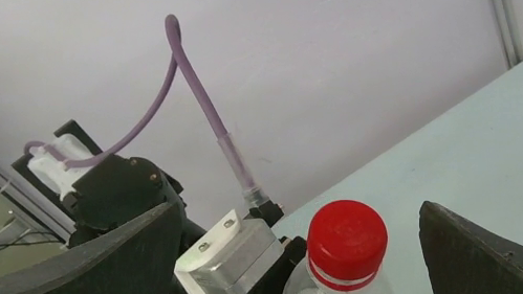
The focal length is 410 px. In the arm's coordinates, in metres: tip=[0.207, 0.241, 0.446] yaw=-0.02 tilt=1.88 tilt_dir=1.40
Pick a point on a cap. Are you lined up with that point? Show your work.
Cap: pixel (347, 238)
Spot straight below the gripper: (326, 253)
Error right in the picture ≈ 0.010 m
Error up in the picture ≈ 0.004 m
Picture right, in the arm's axes = (cos(yaw), sin(yaw)) = (cos(-0.02), sin(-0.02)) = (1.000, -0.020)
Picture up, in the arm's axes = (-sin(yaw), cos(yaw)) = (0.020, 1.000)
Move = error right · picture right + error up · picture up = 0.010 · (1.000, -0.020) + 0.004 · (0.020, 1.000) = (0.010, 0.004) m
Target = tip + move = (0.207, 0.241) + (0.010, 0.004) = (0.217, 0.245) m
Length of the move = √(0.010² + 0.004²) = 0.011 m
Lined up (within 0.02 m)? 0.011 < 0.02, so yes
